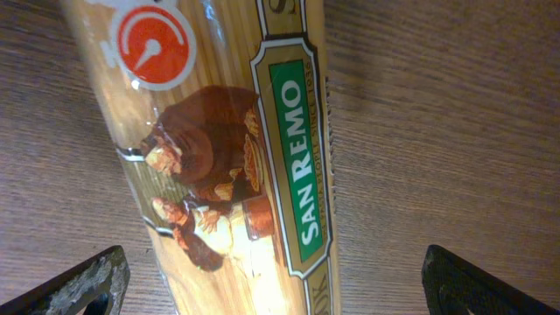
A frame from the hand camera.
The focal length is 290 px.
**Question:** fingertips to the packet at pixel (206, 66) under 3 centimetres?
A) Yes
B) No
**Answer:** B

